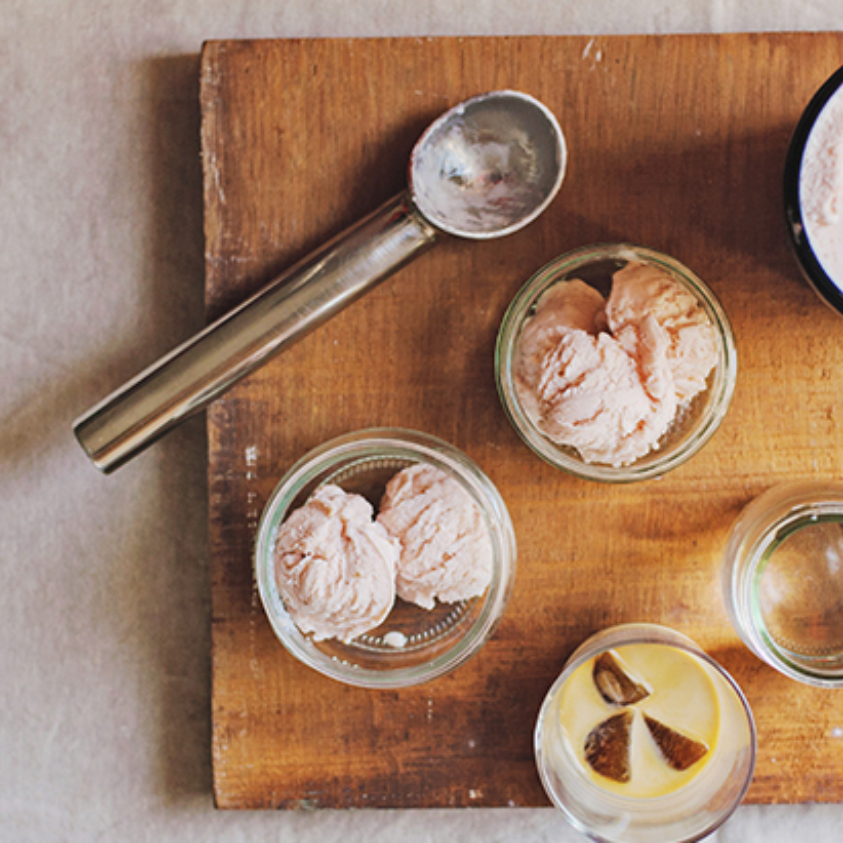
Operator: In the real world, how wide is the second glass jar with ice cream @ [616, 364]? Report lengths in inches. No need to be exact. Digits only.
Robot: 3
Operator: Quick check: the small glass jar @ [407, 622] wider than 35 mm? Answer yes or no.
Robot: Yes
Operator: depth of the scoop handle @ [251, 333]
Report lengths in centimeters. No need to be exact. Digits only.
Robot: 36
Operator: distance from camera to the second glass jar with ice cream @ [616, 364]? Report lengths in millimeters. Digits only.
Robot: 341
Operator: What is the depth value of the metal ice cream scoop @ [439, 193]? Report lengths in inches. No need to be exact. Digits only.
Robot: 14
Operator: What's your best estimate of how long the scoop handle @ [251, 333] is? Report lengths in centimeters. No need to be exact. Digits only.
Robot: 13
